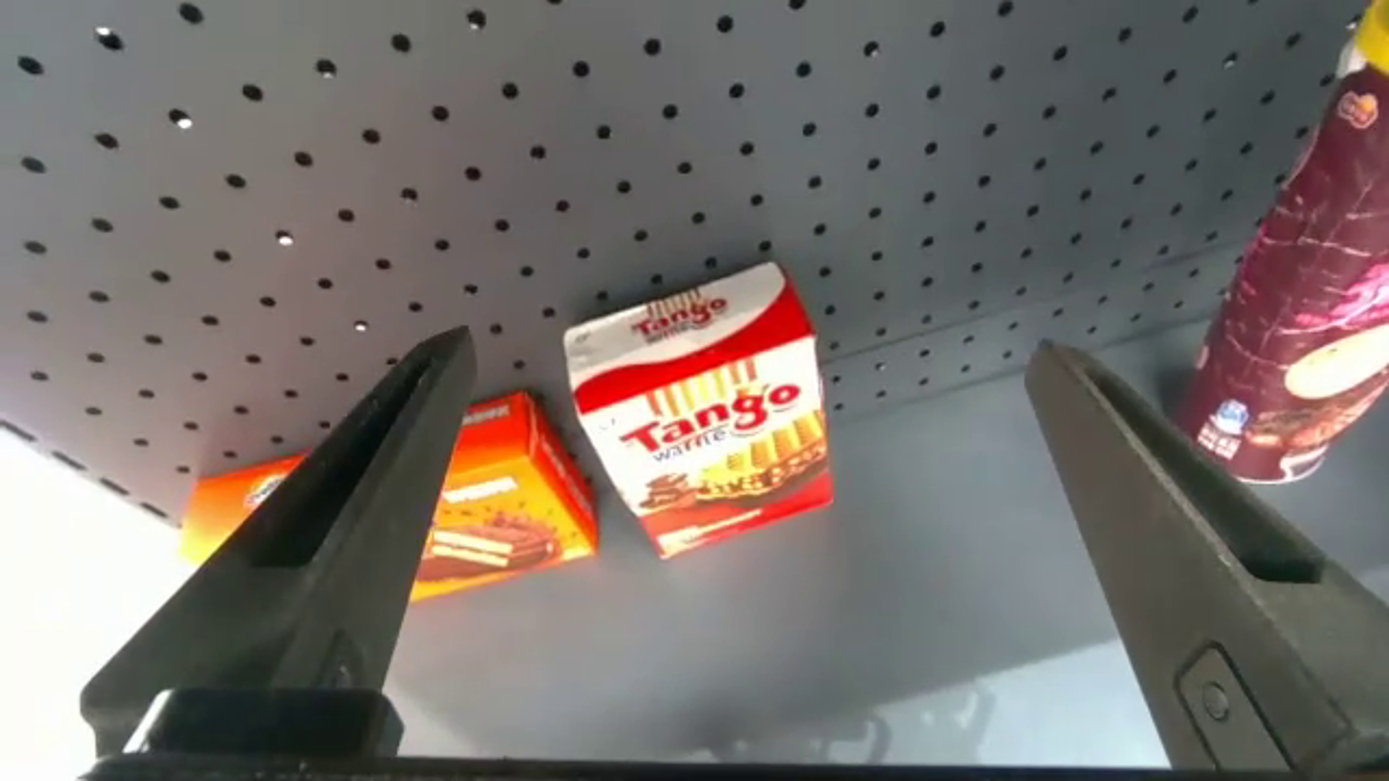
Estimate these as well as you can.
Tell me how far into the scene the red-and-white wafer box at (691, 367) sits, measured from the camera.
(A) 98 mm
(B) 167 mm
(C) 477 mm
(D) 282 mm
D
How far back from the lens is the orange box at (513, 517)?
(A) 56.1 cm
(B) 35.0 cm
B
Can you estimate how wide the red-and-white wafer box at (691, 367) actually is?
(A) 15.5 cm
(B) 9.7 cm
B
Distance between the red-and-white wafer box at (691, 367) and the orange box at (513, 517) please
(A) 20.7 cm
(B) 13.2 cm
B
